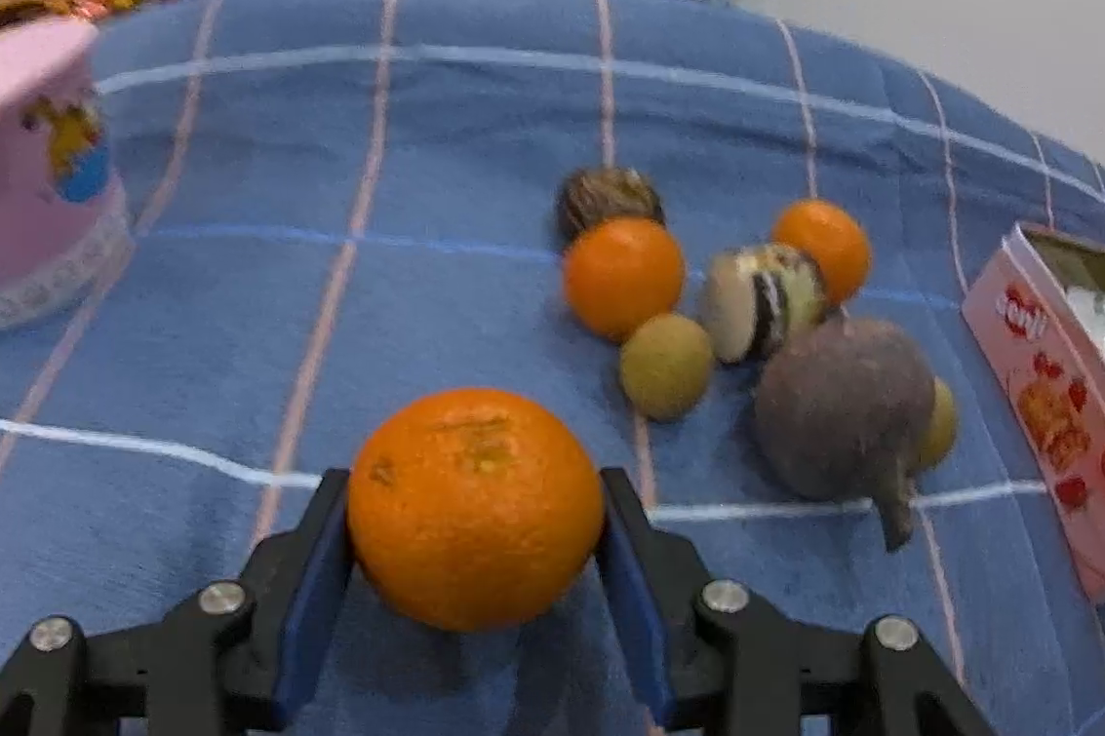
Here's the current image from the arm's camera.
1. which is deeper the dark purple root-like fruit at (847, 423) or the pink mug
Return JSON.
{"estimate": "pink mug"}
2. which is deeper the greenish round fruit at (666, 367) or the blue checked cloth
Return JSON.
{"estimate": "blue checked cloth"}
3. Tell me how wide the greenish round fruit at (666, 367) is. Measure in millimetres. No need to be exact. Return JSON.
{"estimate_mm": 27}
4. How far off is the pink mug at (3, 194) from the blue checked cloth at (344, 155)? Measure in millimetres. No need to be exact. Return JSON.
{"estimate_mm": 130}
